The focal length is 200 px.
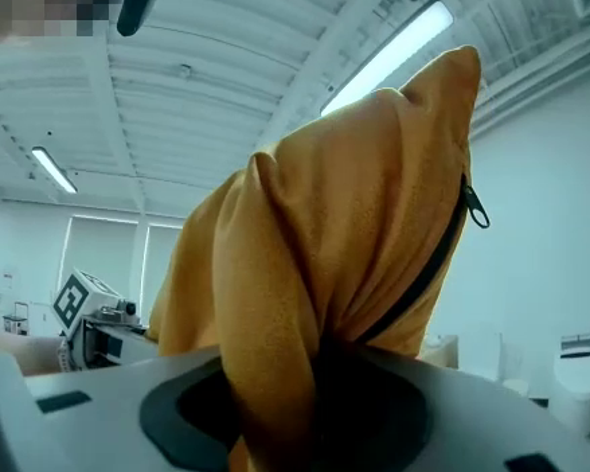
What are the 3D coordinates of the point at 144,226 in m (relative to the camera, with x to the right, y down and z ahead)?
(-3.106, -0.212, 3.625)

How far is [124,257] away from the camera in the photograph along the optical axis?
3.33 m

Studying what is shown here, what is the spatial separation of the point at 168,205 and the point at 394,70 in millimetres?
4167

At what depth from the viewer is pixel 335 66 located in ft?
4.58

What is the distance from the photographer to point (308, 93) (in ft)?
4.92

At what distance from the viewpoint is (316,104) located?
1.79m

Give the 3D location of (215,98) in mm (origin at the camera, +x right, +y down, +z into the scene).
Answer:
(-746, -1313, 1659)

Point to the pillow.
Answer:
(331, 256)

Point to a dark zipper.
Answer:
[444,244]

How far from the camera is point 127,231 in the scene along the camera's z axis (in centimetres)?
343.7

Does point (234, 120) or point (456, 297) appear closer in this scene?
point (456, 297)

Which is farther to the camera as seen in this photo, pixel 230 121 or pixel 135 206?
pixel 135 206

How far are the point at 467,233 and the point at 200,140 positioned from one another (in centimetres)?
304.1

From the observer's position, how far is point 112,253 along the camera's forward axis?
10.564 ft

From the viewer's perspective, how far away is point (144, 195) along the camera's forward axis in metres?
3.21

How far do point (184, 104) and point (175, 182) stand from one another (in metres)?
1.58

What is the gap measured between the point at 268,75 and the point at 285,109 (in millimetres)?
334

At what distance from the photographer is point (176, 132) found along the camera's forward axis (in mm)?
1992

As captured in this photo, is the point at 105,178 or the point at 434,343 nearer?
the point at 434,343
